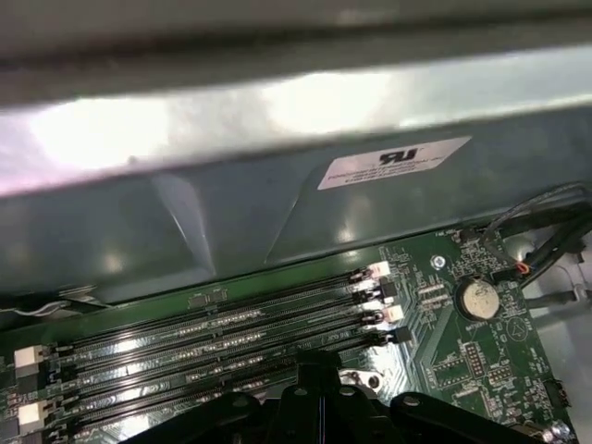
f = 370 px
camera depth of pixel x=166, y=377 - 16.0 cm
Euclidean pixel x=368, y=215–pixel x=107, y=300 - 12.1 cm
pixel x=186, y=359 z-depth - 16.3 cm
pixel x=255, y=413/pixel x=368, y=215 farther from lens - pixel x=368, y=215
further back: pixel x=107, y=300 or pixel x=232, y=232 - pixel x=107, y=300
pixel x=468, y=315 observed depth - 18.8 cm
